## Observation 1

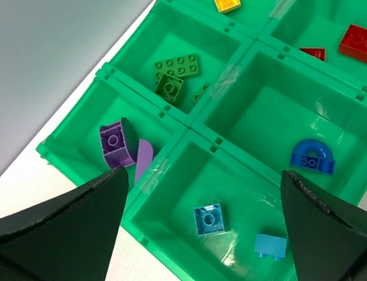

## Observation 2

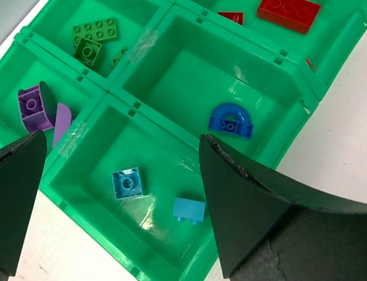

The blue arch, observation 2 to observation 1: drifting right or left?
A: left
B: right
B
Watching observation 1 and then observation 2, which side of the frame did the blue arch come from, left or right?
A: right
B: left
A
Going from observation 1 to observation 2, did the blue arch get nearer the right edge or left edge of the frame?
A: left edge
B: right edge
A
